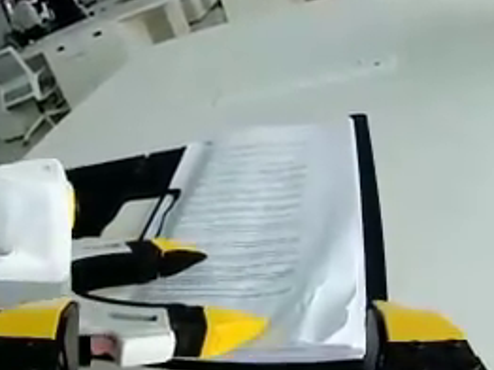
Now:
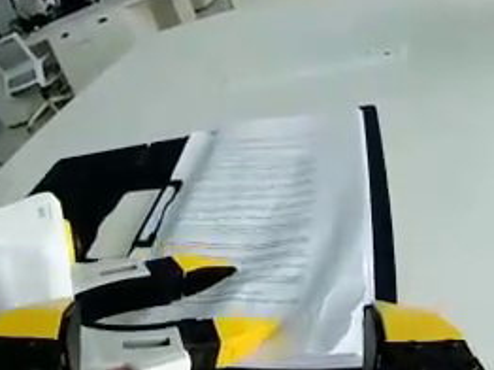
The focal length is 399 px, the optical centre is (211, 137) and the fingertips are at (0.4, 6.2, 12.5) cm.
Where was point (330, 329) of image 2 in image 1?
[323, 321]
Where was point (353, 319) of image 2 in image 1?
[349, 314]
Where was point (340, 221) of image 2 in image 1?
[330, 221]
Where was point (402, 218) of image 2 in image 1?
[392, 219]
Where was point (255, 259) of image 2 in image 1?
[248, 258]
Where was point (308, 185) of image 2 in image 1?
[299, 189]
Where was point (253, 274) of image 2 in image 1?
[247, 272]
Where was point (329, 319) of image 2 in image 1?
[321, 312]
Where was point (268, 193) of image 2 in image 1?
[261, 196]
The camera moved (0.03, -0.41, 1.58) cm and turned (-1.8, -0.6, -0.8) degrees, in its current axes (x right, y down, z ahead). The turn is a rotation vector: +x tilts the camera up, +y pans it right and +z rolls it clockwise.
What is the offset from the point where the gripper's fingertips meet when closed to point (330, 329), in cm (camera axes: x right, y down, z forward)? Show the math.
Same point in image 1: (323, 321)
Lens distortion: large, but it mostly cancels out here
Corrected for the turn = (323, 321) rotated by (1.8, 0.6, 0.8) degrees = (323, 308)
Shift in y = 308 - 329 = -21 px
Pixels from centre = 308 - 137 = 171 px
Depth = (focal length · move down - pixels from centre · move ahead) / shift = (399 · (-0.41) - 171 · 1.58) / (-21) = (-163.59 - 270.18) / (-21) = -433.77 / (-21) = 20.7 cm
Right of the camera ≈ 7.0 cm
Down from the camera ≈ 11.3 cm
Offset = (right, down, depth) - fingertips = (7.0, 11.3, 20.7) - (0.4, 6.2, 12.5) = (6.6, 5.1, 8.2) cm
If I closed now, would that point be between the fingertips? no
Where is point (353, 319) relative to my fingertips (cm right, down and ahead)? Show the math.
Same point in image 1: (349, 314)
Lens distortion: too large to triangulate
Estimated depth ≈ 21.6 cm
Right of the camera ≈ 8.7 cm
Down from the camera ≈ 11.2 cm
Offset = (right, down, depth) - fingertips = (8.7, 11.2, 21.6) - (0.4, 6.2, 12.5) = (8.3, 5.0, 9.1) cm
If I closed now, would that point be between the fingertips? no
